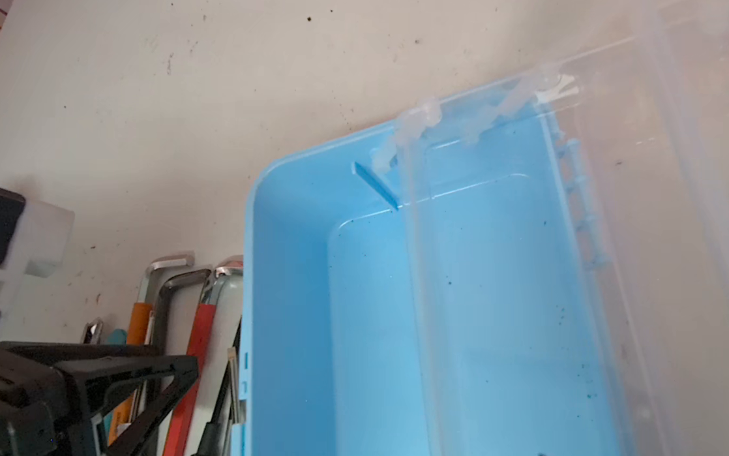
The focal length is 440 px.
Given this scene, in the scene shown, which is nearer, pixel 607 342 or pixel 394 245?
pixel 607 342

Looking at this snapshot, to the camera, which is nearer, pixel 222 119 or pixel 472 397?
pixel 472 397

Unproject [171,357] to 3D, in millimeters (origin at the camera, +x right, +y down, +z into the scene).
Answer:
(-112, 72, 279)

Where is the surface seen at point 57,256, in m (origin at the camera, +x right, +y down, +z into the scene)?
(-0.138, 0.013, 0.223)

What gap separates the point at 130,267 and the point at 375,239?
21.4 centimetres

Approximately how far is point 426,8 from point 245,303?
23.1 cm

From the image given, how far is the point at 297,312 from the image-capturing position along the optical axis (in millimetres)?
240

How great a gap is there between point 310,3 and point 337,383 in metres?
0.284

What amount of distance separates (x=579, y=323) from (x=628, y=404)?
0.040 metres

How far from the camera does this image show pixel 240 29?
40.3 centimetres

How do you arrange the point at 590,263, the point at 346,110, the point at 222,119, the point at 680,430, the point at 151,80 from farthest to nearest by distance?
the point at 151,80 > the point at 222,119 > the point at 346,110 > the point at 590,263 > the point at 680,430

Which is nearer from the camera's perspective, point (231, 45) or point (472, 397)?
point (472, 397)

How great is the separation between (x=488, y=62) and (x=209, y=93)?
0.238m

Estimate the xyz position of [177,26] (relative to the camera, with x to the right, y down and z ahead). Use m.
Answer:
(-0.172, -0.177, 0.446)

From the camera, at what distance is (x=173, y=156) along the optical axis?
1.282 ft

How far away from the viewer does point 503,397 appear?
0.214 m

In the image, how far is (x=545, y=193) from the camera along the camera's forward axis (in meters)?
0.234

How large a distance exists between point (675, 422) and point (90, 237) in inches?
17.26

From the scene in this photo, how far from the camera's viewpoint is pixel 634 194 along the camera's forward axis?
0.213 m

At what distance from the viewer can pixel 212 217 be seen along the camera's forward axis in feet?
1.148

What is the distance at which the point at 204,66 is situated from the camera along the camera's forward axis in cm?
40.9

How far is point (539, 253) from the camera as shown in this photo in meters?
0.227

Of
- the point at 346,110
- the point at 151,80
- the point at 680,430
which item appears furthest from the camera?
the point at 151,80
